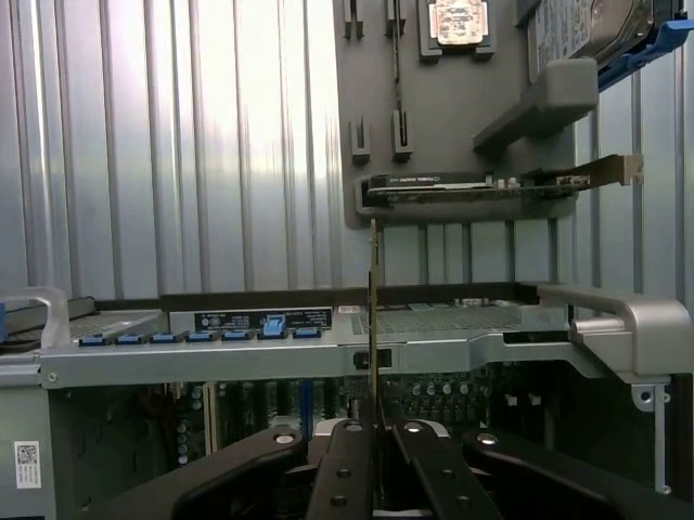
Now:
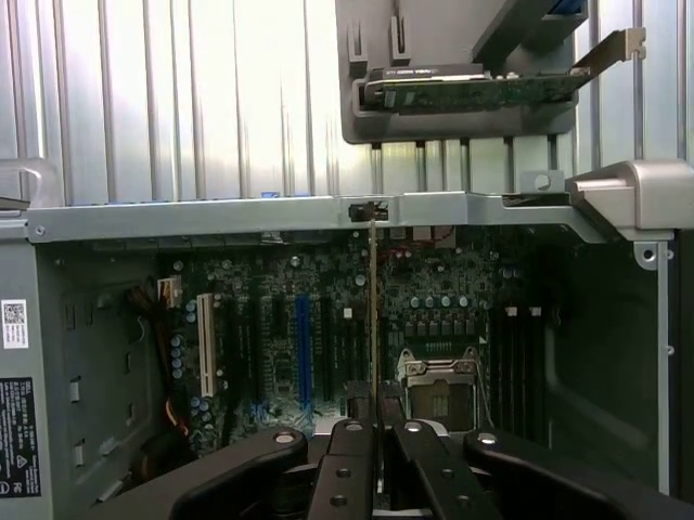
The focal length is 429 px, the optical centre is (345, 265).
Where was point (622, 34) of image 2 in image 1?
[621, 158]
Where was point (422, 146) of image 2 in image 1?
[424, 229]
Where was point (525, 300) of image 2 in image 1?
[525, 385]
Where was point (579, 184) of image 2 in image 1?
[578, 325]
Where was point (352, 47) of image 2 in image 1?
[355, 140]
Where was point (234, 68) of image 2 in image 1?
[238, 155]
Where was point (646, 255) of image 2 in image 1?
[643, 396]
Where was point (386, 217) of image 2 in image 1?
[390, 364]
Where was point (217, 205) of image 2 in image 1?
[224, 352]
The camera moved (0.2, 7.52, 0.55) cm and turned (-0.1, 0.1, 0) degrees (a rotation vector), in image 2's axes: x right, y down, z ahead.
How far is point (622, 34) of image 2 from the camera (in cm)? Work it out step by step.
Match in image 1: (621, 158)
Lens distortion: small
With the camera's turn undone = (621, 158) rotated by (0.1, -0.1, 0) degrees = (620, 157)
Parallax in y = 157 - 34 = 123 px
Pixels from centre = 157 - 265 = -108 px
Depth = (focal length * move down - pixels from centre * move ahead) / parallax = (429 * 7.52 - (-108) * 0.55) / 123 = (3226.08 - (-59.4)) / 123 = 3285.48 / 123 = 26.7 cm
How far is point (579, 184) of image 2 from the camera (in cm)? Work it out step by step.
Match in image 1: (578, 325)
Lens distortion: small
With the camera's turn undone = (578, 325) rotated by (0.1, -0.1, 0) degrees = (577, 324)
Parallax in y = 324 - 184 = 140 px
Pixels from centre = 324 - 265 = 59 px
Depth = (focal length * move down - pixels from centre * move ahead) / parallax = (429 * 7.52 - 59 * 0.55) / 140 = (3226.08 - 32.45) / 140 = 3193.63 / 140 = 22.8 cm
